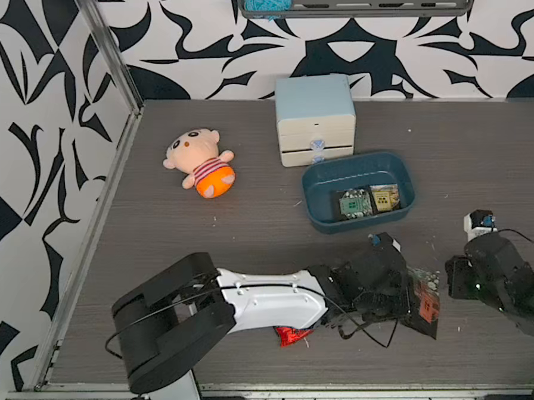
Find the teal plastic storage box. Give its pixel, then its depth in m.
(367, 187), 1.042 m
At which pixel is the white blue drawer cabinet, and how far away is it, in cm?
(316, 114), 98.6 cm
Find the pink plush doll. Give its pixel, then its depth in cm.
(197, 153), 102.0 cm
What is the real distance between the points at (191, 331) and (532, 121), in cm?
106.9
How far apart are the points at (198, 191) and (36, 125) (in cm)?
33.3
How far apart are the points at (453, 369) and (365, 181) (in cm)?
42.6
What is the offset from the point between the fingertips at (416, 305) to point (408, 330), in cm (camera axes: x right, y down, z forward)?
-1.2, 5.3, 1.9
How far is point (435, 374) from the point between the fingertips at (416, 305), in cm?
11.9
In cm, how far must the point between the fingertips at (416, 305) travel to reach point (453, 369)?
12.7
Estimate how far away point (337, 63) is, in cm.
117.1
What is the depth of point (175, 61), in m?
1.165
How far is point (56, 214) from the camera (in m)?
0.937
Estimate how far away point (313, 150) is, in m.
1.039
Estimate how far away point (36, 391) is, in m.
0.830
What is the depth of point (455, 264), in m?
0.738
